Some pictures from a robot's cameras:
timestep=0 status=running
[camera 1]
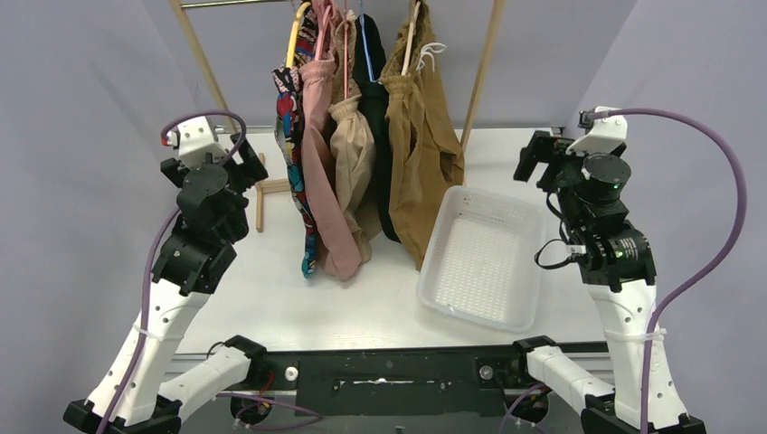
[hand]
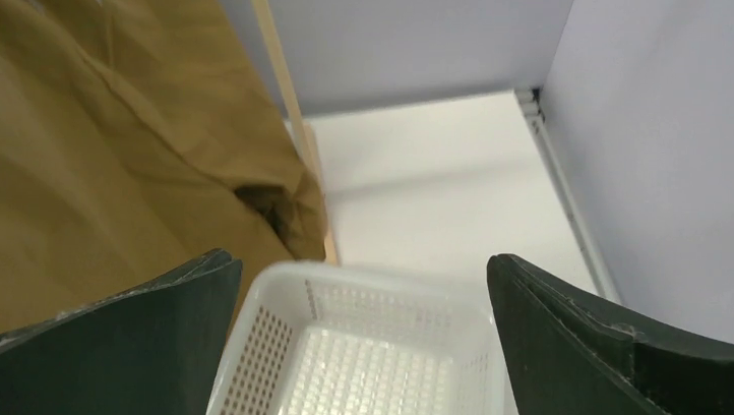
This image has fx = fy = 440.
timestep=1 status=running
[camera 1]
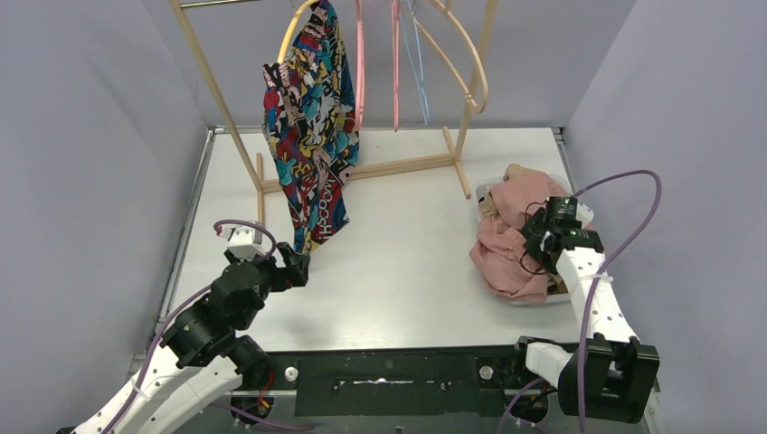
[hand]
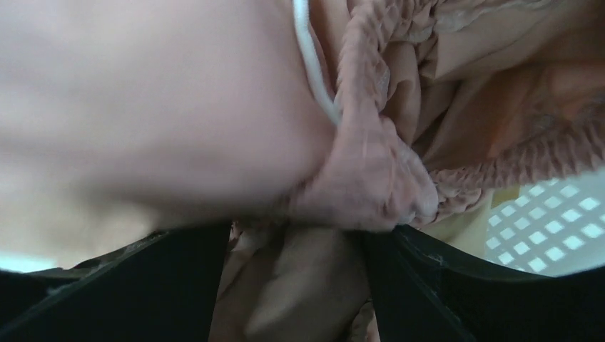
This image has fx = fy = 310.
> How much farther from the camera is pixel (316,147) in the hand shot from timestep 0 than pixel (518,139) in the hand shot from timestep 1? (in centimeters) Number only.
55.8
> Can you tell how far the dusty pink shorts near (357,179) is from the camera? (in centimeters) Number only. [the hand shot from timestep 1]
9.1
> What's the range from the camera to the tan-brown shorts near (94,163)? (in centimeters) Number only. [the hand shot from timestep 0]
36.4
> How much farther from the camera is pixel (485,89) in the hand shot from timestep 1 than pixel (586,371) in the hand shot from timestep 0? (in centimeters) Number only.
6.0
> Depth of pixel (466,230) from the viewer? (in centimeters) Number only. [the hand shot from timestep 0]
60.4
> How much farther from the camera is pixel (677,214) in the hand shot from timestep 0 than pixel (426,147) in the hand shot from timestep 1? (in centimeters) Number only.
31.2
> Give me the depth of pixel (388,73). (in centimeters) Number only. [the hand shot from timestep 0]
69.6
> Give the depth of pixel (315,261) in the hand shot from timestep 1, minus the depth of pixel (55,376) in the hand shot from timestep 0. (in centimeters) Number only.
5.2
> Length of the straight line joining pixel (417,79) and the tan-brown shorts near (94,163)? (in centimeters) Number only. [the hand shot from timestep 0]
49.8
